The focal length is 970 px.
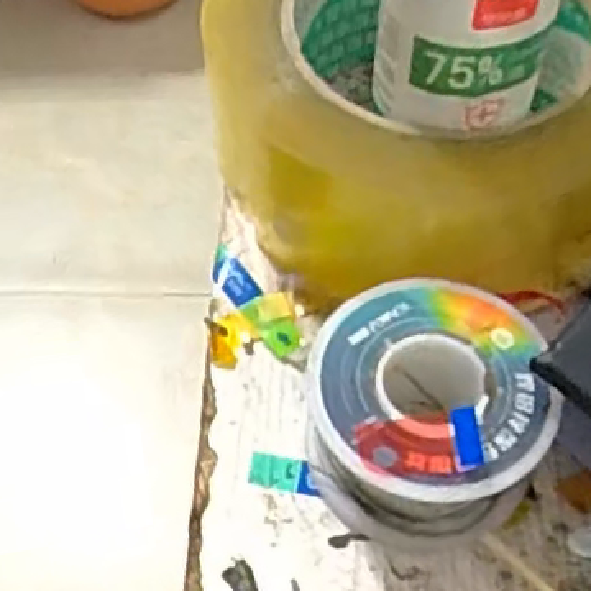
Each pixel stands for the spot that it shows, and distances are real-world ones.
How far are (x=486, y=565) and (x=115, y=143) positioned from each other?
110.0 centimetres

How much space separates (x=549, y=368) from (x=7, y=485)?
3.070ft

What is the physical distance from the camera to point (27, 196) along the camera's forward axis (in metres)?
1.22

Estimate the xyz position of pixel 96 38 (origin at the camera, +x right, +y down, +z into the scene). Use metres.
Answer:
(-0.298, -0.384, 1.459)

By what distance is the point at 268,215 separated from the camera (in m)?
0.27

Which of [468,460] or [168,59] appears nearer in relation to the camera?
[468,460]

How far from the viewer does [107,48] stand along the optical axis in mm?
1449

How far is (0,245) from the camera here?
46.99 inches

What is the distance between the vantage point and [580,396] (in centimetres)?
20.0

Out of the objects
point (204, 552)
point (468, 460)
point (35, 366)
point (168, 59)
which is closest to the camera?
point (468, 460)

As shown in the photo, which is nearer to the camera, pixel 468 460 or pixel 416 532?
pixel 468 460

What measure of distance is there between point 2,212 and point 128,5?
521 mm

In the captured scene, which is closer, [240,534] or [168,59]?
[240,534]

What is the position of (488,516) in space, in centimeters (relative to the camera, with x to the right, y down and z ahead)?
(4.4, 5.0, 22.1)

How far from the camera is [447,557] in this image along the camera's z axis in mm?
218

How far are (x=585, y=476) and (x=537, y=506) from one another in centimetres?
1.5

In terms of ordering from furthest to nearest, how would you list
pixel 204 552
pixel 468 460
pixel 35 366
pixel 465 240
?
1. pixel 35 366
2. pixel 465 240
3. pixel 204 552
4. pixel 468 460

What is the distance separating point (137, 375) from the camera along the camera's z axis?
1.10 metres

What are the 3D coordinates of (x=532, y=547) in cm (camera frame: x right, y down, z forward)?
(5.4, 5.8, 22.0)

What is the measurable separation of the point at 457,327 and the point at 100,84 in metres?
1.24

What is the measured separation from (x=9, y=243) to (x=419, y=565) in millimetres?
1055

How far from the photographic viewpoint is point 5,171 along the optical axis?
1241mm

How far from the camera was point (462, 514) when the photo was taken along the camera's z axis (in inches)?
8.66
